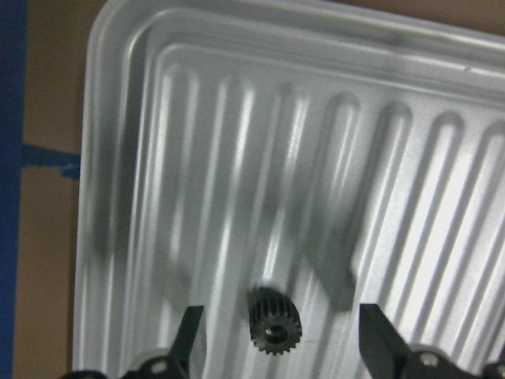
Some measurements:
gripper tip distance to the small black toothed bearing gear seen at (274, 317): 0.6 in.
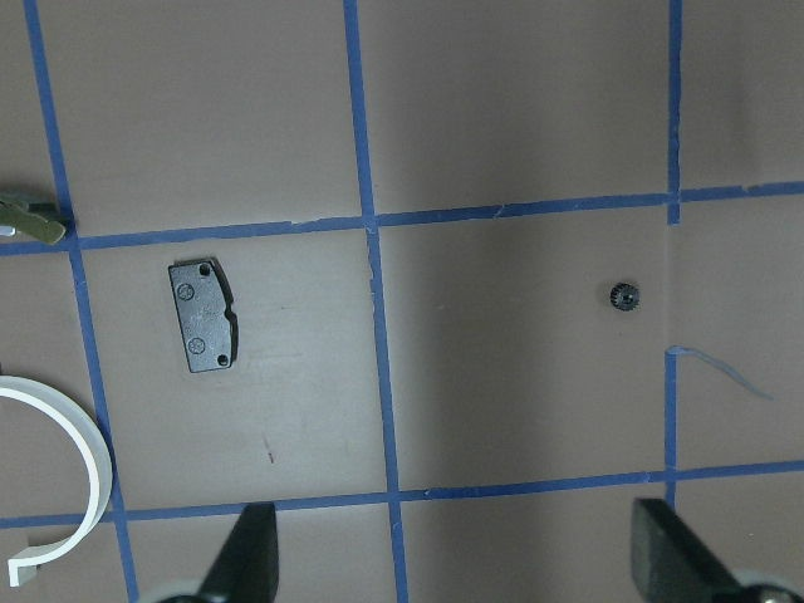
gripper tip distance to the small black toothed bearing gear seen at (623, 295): 14.0 in.
